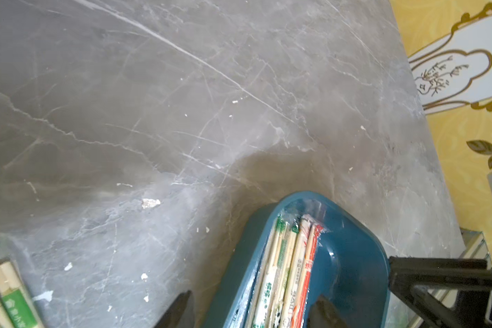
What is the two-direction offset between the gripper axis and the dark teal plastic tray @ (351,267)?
It's 0.120 meters to the right and 0.120 meters down in the gripper's frame.
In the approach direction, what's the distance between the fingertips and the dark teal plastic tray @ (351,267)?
Close to 0.132 meters.
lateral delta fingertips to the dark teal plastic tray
My estimate is 0.120 meters to the right.
